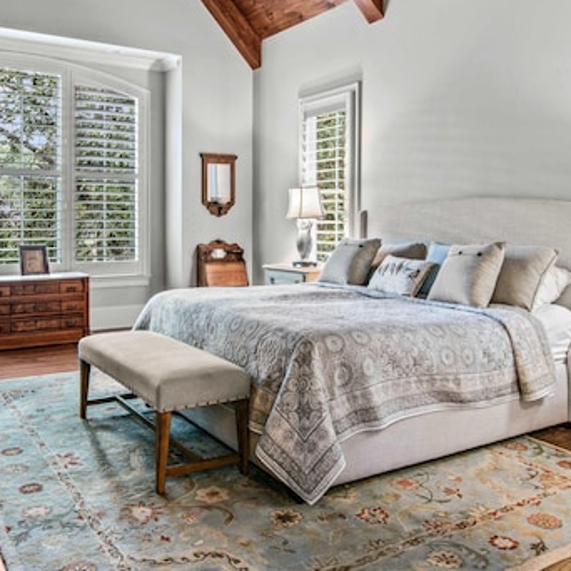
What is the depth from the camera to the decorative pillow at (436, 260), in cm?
423.0
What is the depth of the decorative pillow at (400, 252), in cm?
449.6
